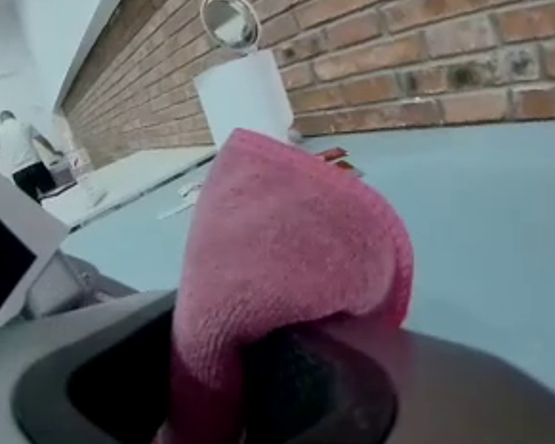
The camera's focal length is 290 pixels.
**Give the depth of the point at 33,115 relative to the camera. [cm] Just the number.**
258.3

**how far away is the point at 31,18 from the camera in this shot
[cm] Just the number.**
149.8

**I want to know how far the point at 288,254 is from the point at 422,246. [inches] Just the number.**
8.5

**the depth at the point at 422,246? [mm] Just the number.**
264

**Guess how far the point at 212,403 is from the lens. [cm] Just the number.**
9.2

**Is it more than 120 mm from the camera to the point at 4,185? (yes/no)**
No.

